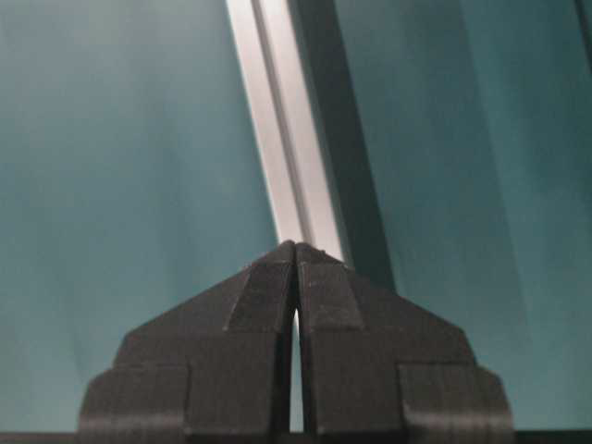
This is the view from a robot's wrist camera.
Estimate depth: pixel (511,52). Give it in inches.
12.9 in
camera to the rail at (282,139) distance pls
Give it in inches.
11.6 in
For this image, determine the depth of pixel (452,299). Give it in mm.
340 mm
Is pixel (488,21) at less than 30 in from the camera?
Yep
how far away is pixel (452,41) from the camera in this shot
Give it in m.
0.332 m
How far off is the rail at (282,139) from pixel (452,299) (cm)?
13.5 cm
